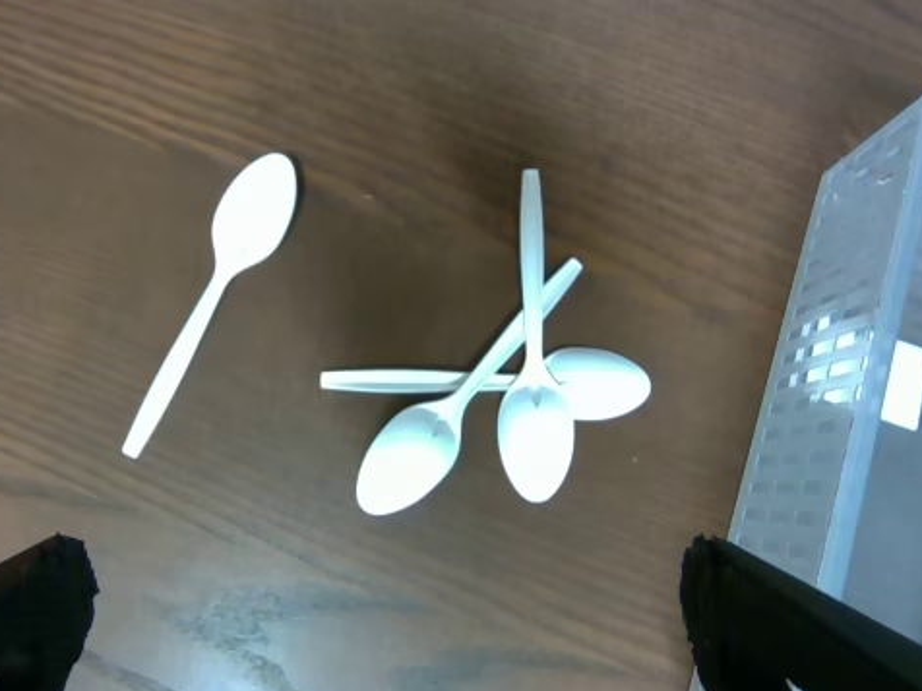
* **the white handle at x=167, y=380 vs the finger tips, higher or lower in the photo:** higher
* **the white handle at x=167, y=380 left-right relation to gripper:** left
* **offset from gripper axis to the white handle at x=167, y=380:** left 107 mm, down 81 mm
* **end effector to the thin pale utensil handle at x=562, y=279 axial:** 242 mm
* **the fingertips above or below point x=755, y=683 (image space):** above
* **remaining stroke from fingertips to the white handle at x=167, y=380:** 206 mm
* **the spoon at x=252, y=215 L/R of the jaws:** left
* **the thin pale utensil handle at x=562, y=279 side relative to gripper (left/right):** right
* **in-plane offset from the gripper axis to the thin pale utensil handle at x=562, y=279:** right 96 mm, down 40 mm
